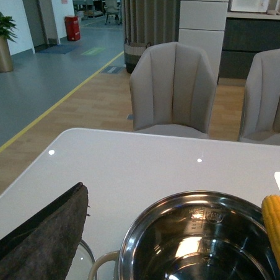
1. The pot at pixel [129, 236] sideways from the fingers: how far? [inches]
left 2.2
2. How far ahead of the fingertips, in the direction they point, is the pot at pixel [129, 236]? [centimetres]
14.7
